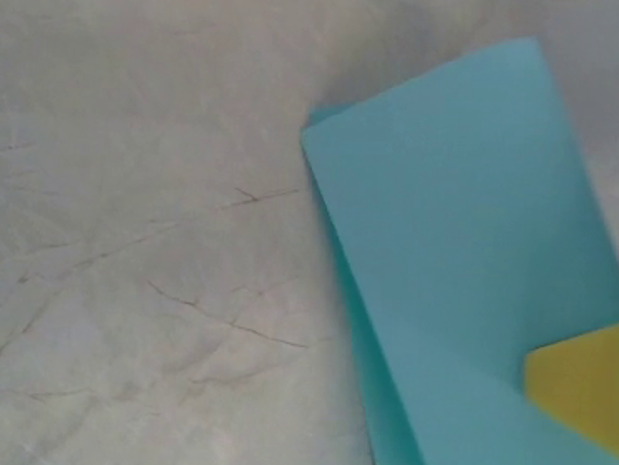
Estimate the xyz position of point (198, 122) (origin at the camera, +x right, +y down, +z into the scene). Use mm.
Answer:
(-33, -33, 195)

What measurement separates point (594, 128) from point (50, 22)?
0.938 ft

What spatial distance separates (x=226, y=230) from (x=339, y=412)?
0.075m

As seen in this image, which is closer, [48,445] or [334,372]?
[48,445]

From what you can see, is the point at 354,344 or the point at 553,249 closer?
the point at 553,249

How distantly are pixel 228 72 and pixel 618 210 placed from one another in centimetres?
25.2

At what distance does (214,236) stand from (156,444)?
0.204 ft

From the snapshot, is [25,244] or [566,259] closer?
[25,244]

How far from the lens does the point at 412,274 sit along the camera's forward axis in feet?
0.693

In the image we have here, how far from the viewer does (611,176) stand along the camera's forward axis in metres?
0.364

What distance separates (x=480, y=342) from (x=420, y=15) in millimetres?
137

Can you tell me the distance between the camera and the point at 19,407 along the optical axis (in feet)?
0.495

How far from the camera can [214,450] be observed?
0.186 meters

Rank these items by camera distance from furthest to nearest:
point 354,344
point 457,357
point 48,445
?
point 354,344, point 457,357, point 48,445

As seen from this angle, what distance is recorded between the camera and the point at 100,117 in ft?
0.571

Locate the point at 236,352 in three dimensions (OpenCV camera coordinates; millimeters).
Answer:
(-22, 36, 195)

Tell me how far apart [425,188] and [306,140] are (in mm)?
43

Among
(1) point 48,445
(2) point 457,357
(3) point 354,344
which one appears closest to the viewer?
(1) point 48,445

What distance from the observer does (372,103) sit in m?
0.221

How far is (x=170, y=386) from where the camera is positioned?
0.179 meters

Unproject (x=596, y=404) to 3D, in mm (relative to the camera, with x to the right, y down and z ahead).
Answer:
(73, 44, 169)

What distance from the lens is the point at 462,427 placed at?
0.664 feet

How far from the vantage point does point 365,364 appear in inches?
9.03
